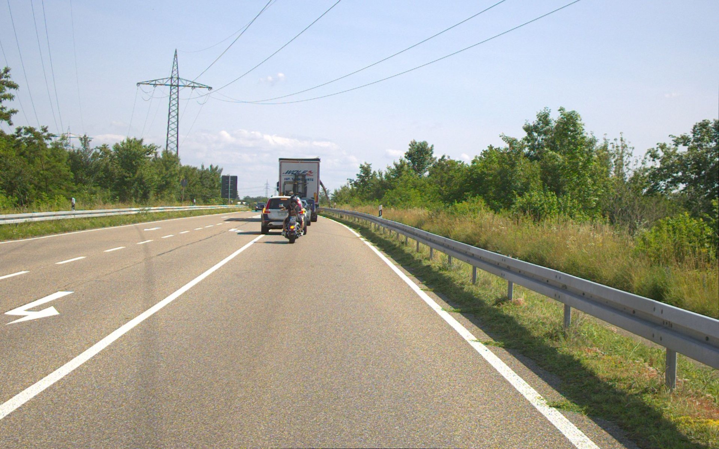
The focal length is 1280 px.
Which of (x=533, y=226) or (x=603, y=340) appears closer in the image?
(x=603, y=340)

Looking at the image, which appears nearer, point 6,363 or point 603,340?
point 6,363

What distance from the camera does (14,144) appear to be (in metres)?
69.6

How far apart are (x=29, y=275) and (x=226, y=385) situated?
43.2ft

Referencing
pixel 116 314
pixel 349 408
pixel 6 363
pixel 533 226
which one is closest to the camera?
pixel 349 408

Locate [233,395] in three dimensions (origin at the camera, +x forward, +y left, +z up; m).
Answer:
(9.80, 0.94, -1.33)

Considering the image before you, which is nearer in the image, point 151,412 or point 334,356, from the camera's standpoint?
point 151,412

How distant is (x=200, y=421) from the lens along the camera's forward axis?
339 inches

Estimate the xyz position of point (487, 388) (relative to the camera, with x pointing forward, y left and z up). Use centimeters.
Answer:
(1026, -104, -134)

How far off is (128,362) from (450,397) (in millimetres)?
3362

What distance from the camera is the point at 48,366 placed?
11.2 m

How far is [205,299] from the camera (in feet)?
60.2

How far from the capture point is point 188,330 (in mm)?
14208

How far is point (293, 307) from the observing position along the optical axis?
17315 mm

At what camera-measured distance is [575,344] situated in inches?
500

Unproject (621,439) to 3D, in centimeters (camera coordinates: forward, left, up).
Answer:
(813, -167, -138)

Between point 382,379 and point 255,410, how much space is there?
6.11 ft

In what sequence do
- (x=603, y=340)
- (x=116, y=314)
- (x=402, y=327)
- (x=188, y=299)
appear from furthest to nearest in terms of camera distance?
(x=188, y=299), (x=116, y=314), (x=402, y=327), (x=603, y=340)

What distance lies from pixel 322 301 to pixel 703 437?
10968 millimetres

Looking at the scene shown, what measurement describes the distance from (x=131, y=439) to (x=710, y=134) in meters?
36.8

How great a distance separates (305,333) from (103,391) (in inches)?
172

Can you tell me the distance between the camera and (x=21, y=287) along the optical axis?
65.6 ft

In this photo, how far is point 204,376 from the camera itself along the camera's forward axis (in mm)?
10812
